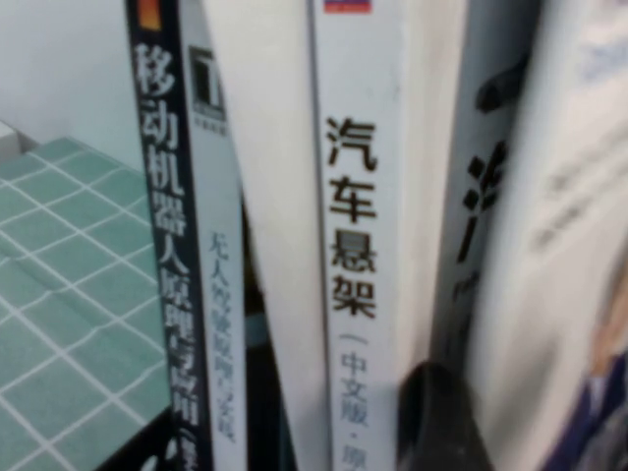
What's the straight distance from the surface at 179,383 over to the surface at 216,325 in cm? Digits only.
3
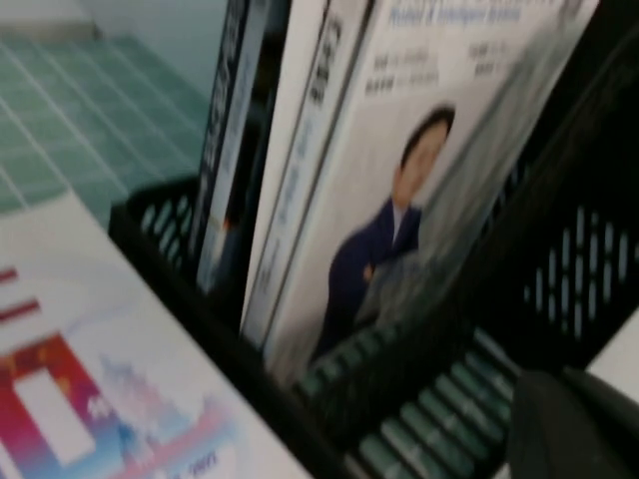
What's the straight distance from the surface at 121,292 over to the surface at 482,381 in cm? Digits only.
28
